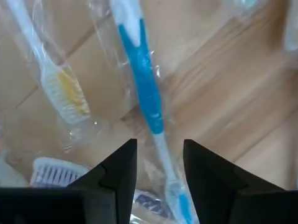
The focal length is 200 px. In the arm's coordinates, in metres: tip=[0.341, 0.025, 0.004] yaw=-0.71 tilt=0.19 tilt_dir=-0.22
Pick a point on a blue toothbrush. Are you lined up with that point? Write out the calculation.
Blue toothbrush: pixel (146, 99)
Where the gripper would land: (156, 137)
Gap right in the image ~ -0.007 m
Gap up in the image ~ 0.025 m
Image right, in the arm's axes = (cos(yaw), sin(yaw)) = (cos(-0.71), sin(-0.71)) = (0.758, -0.652)
Image up, in the arm's axes = (-sin(yaw), cos(yaw)) = (0.652, 0.758)
Move = gap right * image right + gap up * image up = -0.007 * (0.758, -0.652) + 0.025 * (0.652, 0.758) = (0.011, 0.024) m
Target = tip + move = (0.341, 0.025) + (0.011, 0.024) = (0.352, 0.049) m
Distance to move = sqrt(0.011**2 + 0.024**2) = 0.026 m
Lined up (within 0.02 m)? 0.026 >= 0.02, so no
